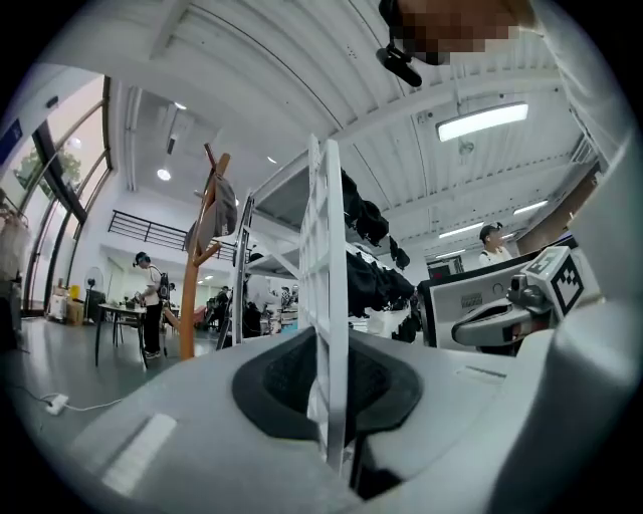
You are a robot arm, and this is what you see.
Operator: Does the spot at pixel (x=437, y=303) appear closer to the camera than the spot at pixel (x=256, y=264) in this picture?
Robot: yep
Operator: Does the spot at pixel (x=415, y=208) appear closer to the camera than the spot at pixel (x=440, y=185) in this picture?
Robot: nope
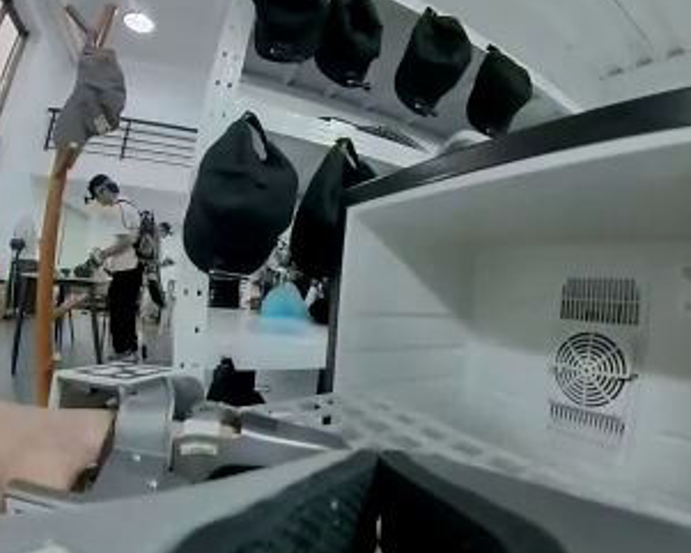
Operator: Does the spot at pixel (x=632, y=398) appear closer to the camera than the spot at pixel (x=125, y=136) in this picture?
Robot: yep
Operator: Does the spot at pixel (x=462, y=53) appear closer to the camera than the spot at pixel (x=152, y=510) in this picture?
Robot: nope
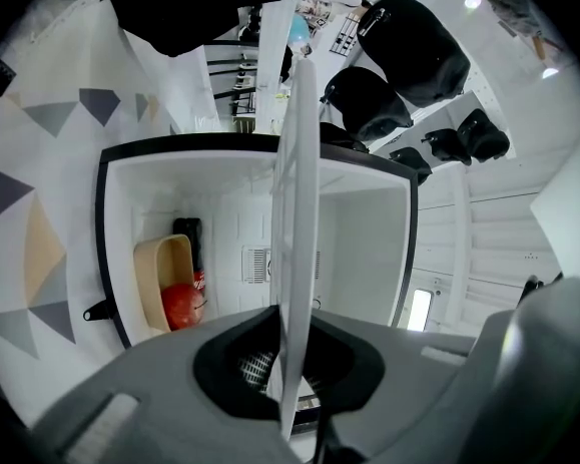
Operator: Does the spot at pixel (x=404, y=245) appear closer to the camera than the spot at pixel (x=403, y=122) in this picture?
Robot: yep
Operator: Does the spot at pixel (x=254, y=162) appear closer to the camera than the spot at pixel (x=357, y=145) in this picture?
Robot: yep
